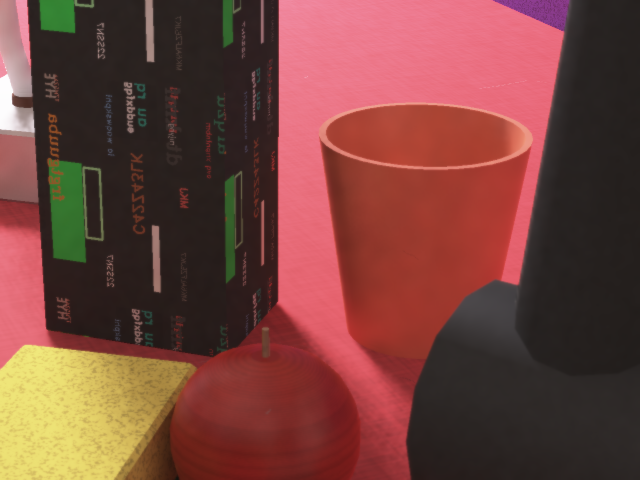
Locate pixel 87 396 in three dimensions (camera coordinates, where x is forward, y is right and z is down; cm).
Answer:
(56.2, -8.2, 5.5)

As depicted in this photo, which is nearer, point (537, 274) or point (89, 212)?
point (537, 274)

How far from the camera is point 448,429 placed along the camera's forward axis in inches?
14.62

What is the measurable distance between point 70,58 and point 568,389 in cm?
35.0

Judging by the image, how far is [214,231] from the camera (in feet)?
2.157

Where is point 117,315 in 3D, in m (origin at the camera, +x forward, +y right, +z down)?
(0.688, -0.087, 0.032)

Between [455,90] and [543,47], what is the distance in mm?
132

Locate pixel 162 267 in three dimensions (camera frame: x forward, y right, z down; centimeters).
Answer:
(67.2, -6.6, 1.2)

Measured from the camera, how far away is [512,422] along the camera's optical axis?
36.1 cm

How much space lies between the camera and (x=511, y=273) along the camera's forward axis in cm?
76.9

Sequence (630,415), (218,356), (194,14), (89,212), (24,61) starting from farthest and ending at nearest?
1. (24,61)
2. (89,212)
3. (194,14)
4. (218,356)
5. (630,415)

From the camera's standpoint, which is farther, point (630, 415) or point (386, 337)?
point (386, 337)

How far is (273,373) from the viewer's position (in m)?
0.535

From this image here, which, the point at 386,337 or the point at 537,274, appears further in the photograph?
the point at 386,337

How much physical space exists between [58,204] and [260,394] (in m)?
0.187

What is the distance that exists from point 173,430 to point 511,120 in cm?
23.2

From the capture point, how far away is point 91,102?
2.148 feet

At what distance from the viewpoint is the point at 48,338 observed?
2.283 feet

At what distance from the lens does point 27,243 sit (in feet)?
2.614

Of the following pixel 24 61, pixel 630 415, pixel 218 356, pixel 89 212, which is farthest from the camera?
pixel 24 61

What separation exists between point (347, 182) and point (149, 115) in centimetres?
8.5

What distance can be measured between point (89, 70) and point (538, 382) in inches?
13.29

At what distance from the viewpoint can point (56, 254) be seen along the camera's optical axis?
27.04 inches
